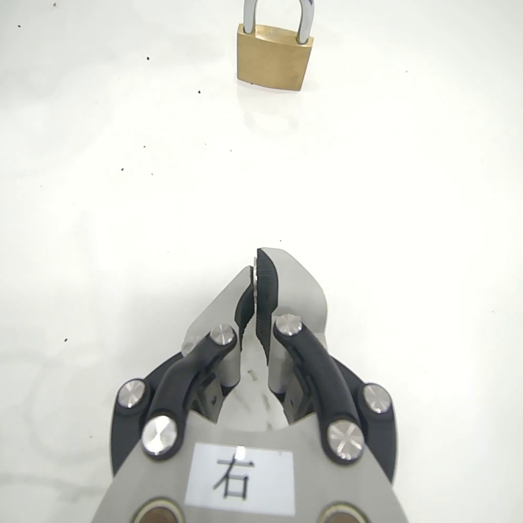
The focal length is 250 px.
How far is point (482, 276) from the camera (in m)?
0.145
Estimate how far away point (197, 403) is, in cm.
7.1
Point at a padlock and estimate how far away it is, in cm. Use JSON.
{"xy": [274, 58], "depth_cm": 14.5}
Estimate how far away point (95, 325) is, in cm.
13.5
